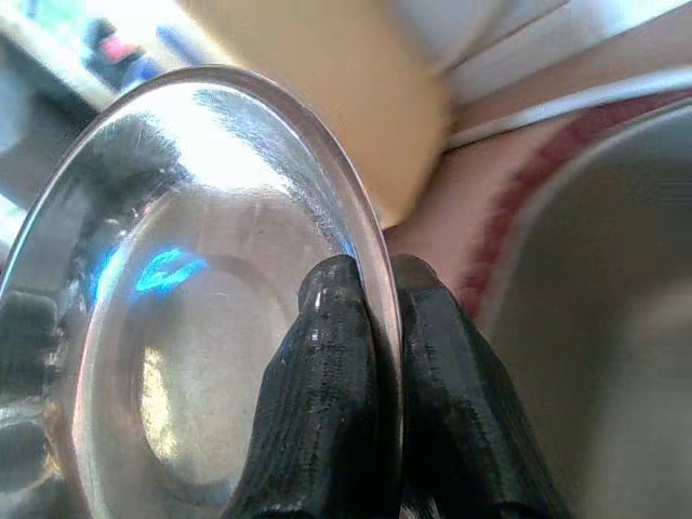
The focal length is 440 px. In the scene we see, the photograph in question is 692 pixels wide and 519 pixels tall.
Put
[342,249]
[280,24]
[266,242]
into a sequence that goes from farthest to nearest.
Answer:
[280,24]
[266,242]
[342,249]

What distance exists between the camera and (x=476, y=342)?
64 millimetres

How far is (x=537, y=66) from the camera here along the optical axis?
0.32 m

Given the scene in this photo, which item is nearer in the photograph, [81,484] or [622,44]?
[81,484]

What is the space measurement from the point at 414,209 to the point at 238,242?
20.2cm

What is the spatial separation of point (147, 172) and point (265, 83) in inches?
2.96

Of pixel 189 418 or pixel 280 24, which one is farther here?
pixel 280 24

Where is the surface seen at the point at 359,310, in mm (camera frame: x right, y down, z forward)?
(2, 9, 71)

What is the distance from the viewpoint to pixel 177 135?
14.5cm

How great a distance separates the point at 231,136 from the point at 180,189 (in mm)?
42

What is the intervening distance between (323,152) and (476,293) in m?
0.17

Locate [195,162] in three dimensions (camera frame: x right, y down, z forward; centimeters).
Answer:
(-5.3, -3.2, 15.3)

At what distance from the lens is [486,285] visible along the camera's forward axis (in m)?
0.24

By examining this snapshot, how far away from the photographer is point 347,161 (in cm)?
9.0

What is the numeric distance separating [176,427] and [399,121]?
0.24 meters

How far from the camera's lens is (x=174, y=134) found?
145 mm

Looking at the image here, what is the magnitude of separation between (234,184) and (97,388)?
0.10 metres

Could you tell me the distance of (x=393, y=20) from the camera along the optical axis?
1.118 ft

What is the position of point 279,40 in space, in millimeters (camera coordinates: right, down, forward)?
(-38, -124, 253)

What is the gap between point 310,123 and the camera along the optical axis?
0.320 feet

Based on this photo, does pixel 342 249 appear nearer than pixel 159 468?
Yes

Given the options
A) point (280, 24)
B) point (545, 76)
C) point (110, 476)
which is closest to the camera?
point (110, 476)

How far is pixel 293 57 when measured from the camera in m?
0.26
